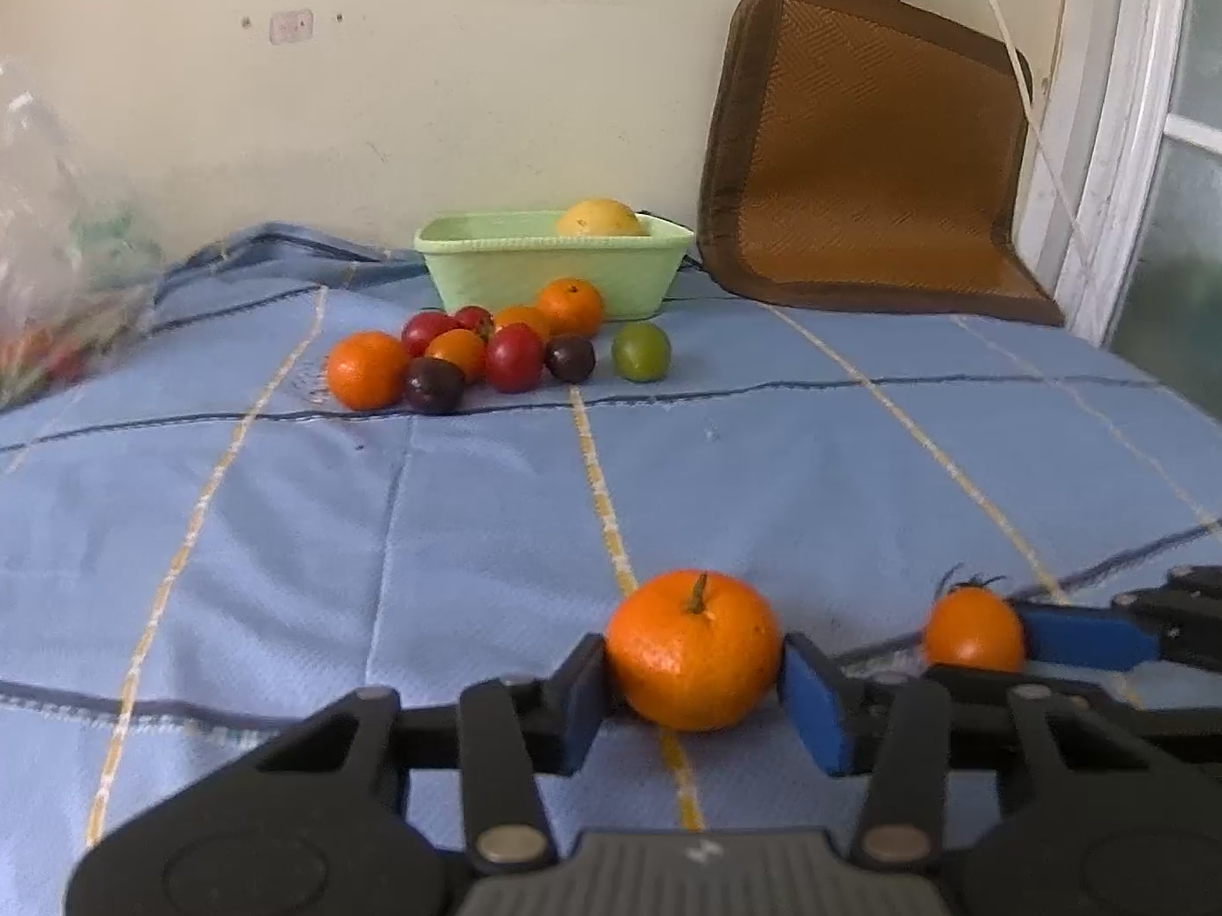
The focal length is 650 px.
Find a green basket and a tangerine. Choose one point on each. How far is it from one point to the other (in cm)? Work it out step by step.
Green basket: pixel (557, 265), depth ≈ 33.6 cm
Tangerine: pixel (693, 650), depth ≈ 13.3 cm
Gap in the image plane ≈ 17.7 cm
Depth gap = 33.6 - 13.3 = 20.3 cm
Distance = √(gap in the image plane² + depth gap²) = √(17.7² + 20.3²) = 26.9 cm
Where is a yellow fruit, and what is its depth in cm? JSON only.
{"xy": [601, 219], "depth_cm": 41.8}
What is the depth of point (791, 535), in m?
0.22
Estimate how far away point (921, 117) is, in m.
0.50
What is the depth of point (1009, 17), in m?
0.48
